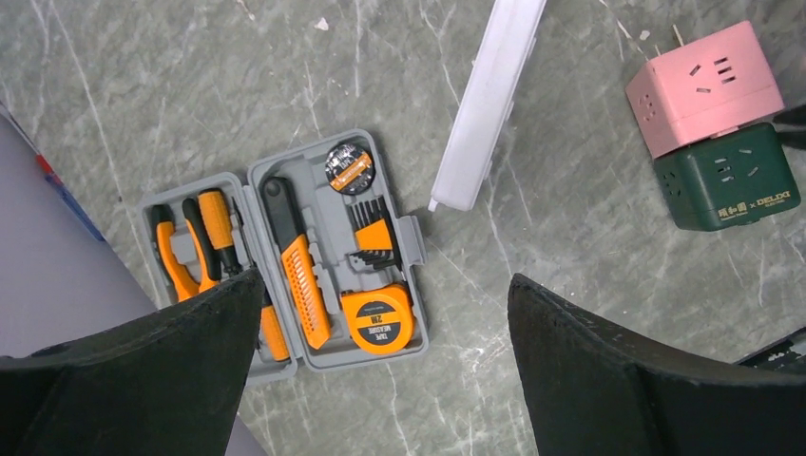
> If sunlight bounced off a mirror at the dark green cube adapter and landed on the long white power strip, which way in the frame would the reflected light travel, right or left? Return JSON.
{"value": "left"}
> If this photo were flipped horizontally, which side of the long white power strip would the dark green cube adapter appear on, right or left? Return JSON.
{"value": "left"}
